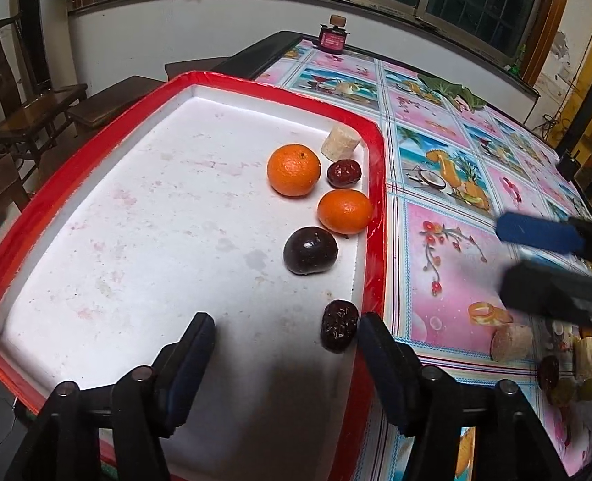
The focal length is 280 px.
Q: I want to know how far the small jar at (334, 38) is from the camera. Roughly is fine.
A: About 49 centimeters from the camera.
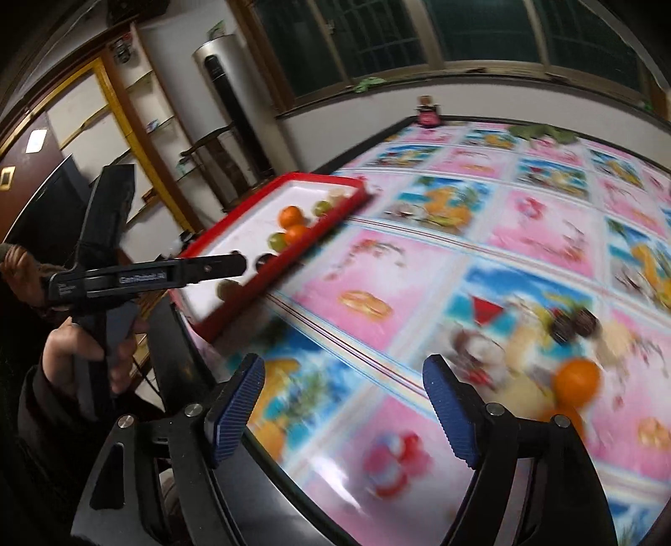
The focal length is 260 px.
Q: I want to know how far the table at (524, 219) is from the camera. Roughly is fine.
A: About 23 centimeters from the camera.
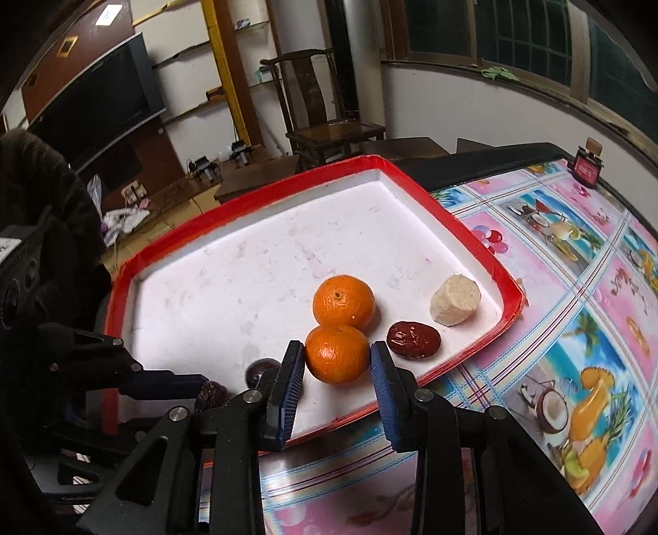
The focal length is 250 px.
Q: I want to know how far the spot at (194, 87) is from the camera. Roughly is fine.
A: About 115 centimeters from the camera.
